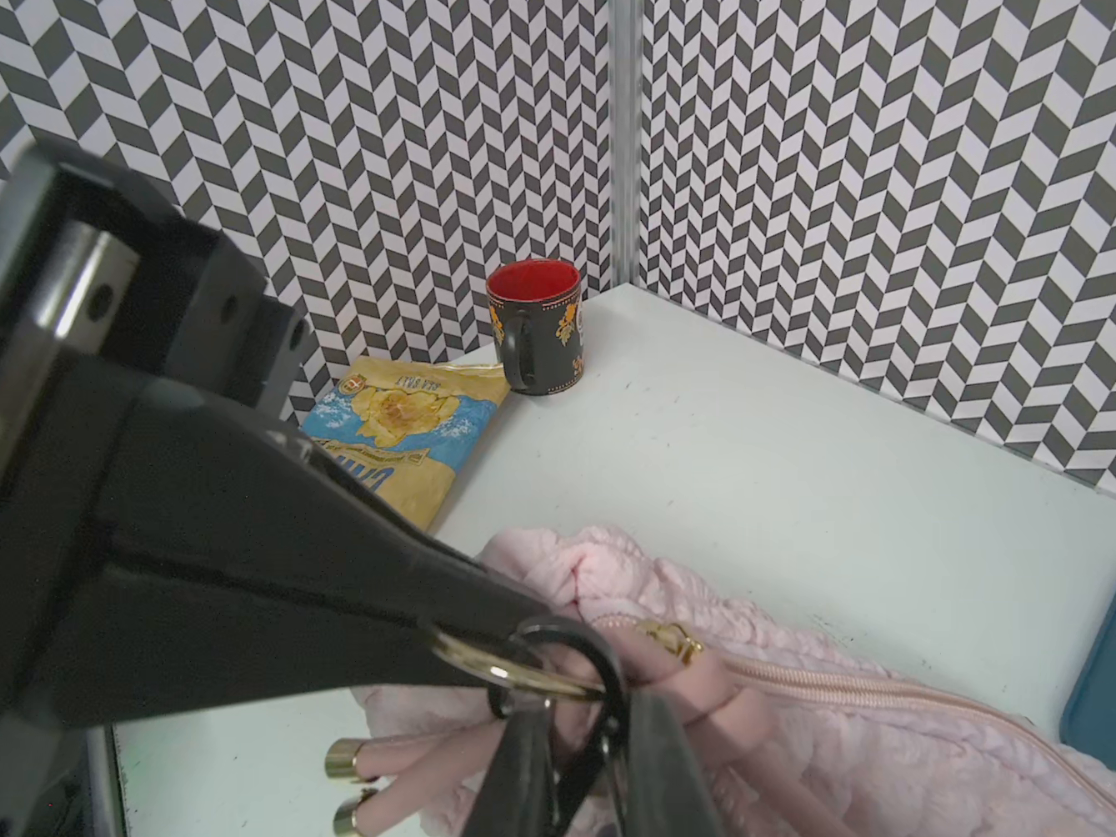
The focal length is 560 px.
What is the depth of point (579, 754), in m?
0.094
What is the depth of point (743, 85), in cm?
58.4
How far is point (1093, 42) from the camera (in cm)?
37.7
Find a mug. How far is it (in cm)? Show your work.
Position in the image: (536, 370)
Edge pixels: (493, 327), (581, 326)
Apparent size = sqrt((581 - 493)^2 + (327 - 326)^2) = 88 px
Actual size ≈ 9.1 cm
Distance = focal length * actual size / apparent size = 560 * 9.1 / 88 = 57.9 cm
